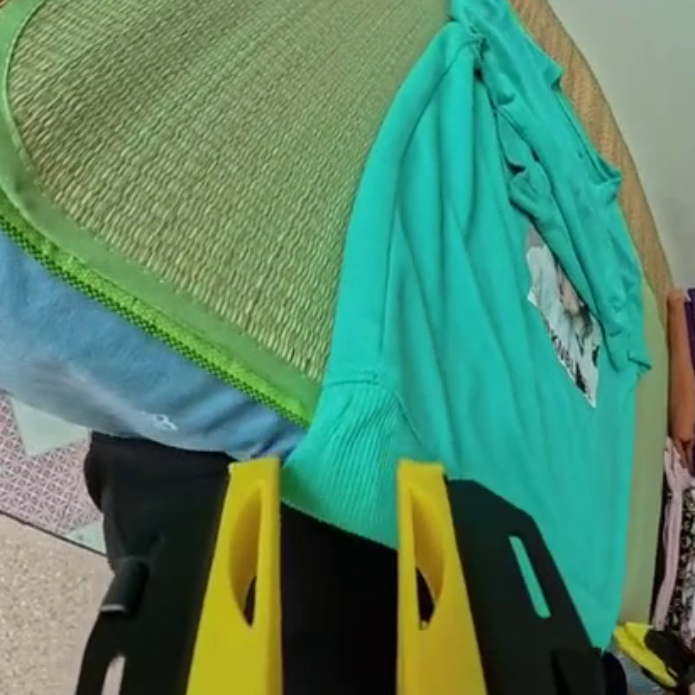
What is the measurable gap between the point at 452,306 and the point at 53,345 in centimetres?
33.0

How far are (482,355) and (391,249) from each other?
6.21 inches

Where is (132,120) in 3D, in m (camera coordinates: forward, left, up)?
(0.269, 0.128, 0.147)

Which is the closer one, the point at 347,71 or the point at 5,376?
the point at 5,376

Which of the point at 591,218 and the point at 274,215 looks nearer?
the point at 274,215

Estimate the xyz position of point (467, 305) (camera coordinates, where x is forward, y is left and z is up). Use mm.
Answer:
(452, -113, 43)

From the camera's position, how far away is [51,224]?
224mm

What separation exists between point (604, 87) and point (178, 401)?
4.977 feet

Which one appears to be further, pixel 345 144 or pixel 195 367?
pixel 345 144

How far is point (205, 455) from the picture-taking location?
1.259 feet

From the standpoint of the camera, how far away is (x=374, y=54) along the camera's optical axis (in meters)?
0.477

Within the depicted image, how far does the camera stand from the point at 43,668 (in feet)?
2.304

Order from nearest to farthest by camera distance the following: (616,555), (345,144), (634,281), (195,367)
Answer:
1. (195,367)
2. (345,144)
3. (616,555)
4. (634,281)

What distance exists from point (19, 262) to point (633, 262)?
3.798ft

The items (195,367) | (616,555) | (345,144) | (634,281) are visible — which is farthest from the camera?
(634,281)

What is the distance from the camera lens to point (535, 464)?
0.520 meters

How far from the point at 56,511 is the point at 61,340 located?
0.767m

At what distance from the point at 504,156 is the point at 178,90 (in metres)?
0.449

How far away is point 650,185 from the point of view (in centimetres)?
141.4

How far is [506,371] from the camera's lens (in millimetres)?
483

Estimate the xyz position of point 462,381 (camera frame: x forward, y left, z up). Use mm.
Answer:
(431, -105, -28)

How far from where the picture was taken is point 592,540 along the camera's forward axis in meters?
0.659

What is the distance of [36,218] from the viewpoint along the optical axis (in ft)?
0.711
